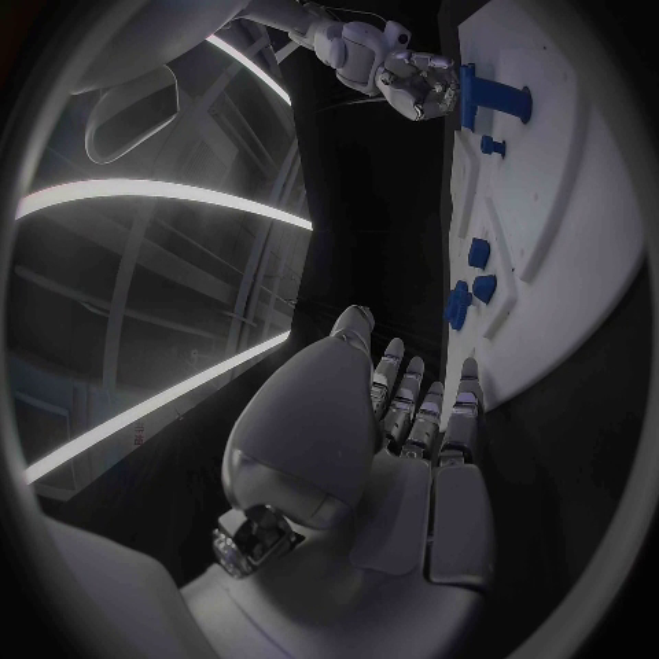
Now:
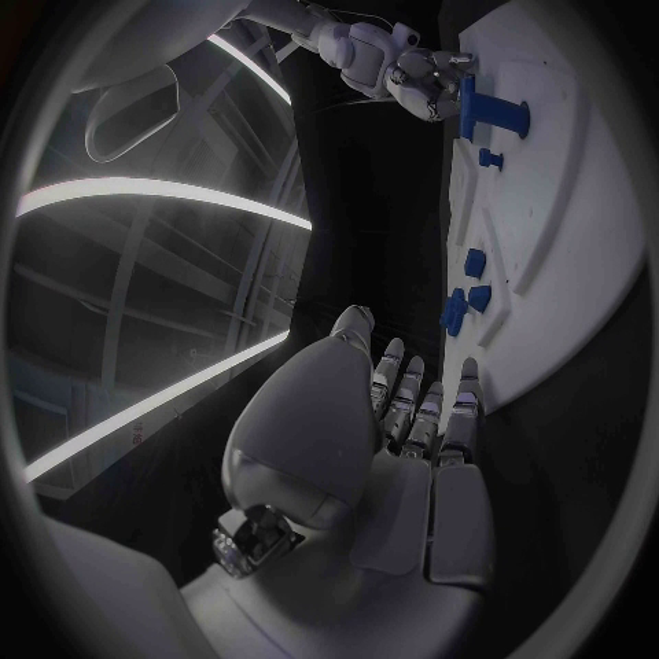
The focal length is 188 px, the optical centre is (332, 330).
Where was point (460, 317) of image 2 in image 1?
[464, 309]
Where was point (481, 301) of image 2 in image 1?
[486, 291]
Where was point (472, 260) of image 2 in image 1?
[476, 250]
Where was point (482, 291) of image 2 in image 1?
[487, 281]
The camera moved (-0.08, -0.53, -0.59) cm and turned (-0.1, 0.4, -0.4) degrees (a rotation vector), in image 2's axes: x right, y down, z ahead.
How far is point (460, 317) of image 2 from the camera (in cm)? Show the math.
Match in image 1: (464, 309)
Lens distortion: too large to triangulate
Estimated depth: about 19.7 cm
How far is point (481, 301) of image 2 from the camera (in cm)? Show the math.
Match in image 1: (486, 291)
Lens distortion: too large to triangulate
Estimated depth: about 11.9 cm
